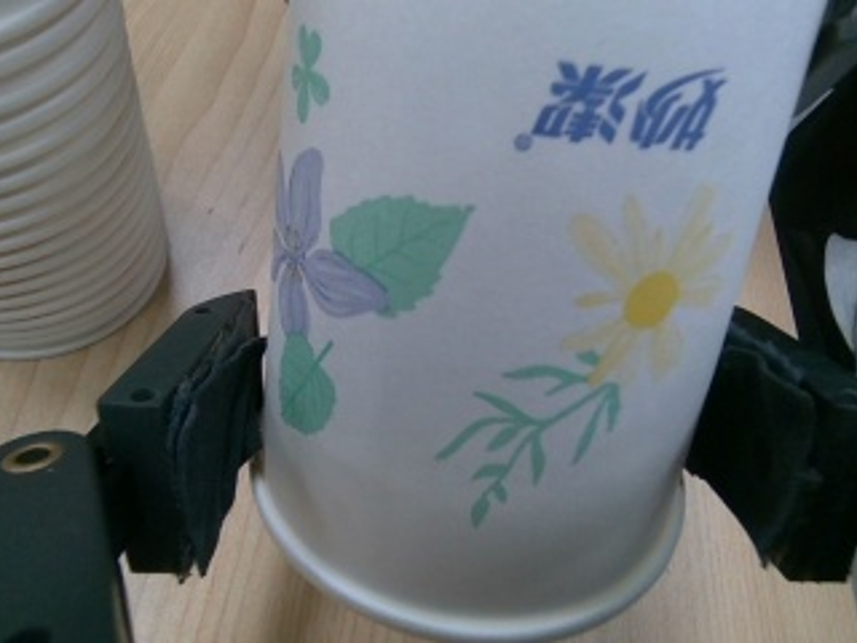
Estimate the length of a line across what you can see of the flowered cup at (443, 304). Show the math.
True size ≈ 5.4 cm
Edge pixels: (274, 291), (723, 326)
Size in pixels = sqrt((723 - 274)^2 + (326 - 291)^2) = 450 px
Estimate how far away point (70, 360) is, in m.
0.160
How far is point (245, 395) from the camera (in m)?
0.084
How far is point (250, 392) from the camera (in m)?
0.086
